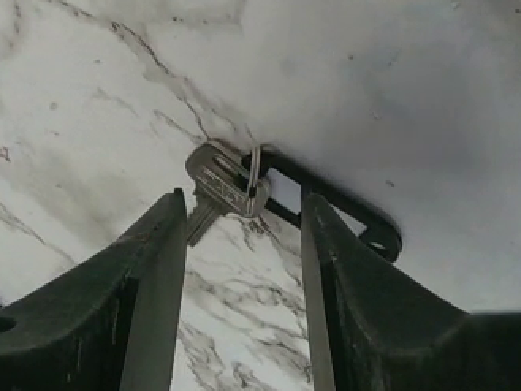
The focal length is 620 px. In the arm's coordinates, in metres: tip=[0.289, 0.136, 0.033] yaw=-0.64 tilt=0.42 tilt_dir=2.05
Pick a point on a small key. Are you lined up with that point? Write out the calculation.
Small key: pixel (220, 178)
Spot straight below the gripper: (270, 156)
Error right in the image ≈ -0.014 m
Error up in the image ≈ -0.010 m
Image right, in the arm's axes = (cos(yaw), sin(yaw)) = (cos(-0.64), sin(-0.64)) = (0.802, -0.597)
Image up, in the arm's axes = (-sin(yaw), cos(yaw)) = (0.597, 0.802)
Move = error right * image right + error up * image up = -0.014 * (0.802, -0.597) + (-0.010) * (0.597, 0.802) = (-0.017, 0.000) m
Target = tip + move = (0.289, 0.136) + (-0.017, 0.000) = (0.272, 0.136) m
Distance to move = sqrt((-0.017)^2 + 0.000^2) = 0.017 m
Lined up (within 0.02 m)? 0.017 < 0.02, so yes
